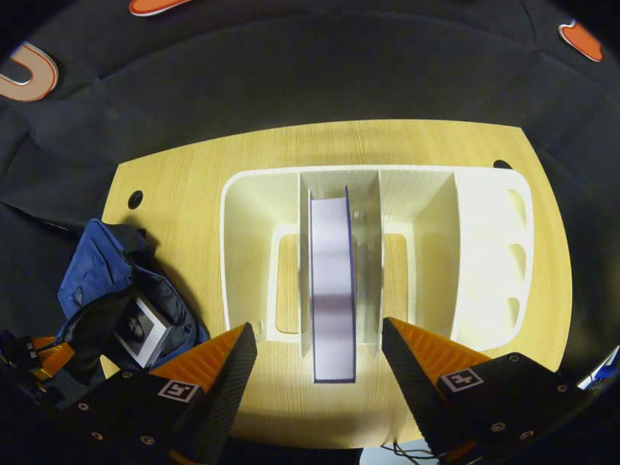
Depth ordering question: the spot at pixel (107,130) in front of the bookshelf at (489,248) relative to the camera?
No

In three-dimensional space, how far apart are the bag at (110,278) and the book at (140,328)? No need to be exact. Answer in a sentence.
It comes to 121 mm.

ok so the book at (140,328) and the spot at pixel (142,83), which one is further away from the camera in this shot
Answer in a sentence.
The book at (140,328) is farther.

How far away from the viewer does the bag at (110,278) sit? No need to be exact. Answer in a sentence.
Its depth is about 340 mm.

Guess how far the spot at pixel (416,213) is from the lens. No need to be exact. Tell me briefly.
Maybe 327 mm.

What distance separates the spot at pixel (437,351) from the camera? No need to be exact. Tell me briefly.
Around 95 mm.

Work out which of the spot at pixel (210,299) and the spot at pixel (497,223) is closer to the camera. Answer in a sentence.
The spot at pixel (497,223) is nearer the lens.

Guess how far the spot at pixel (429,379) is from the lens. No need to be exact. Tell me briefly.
About 74 mm.

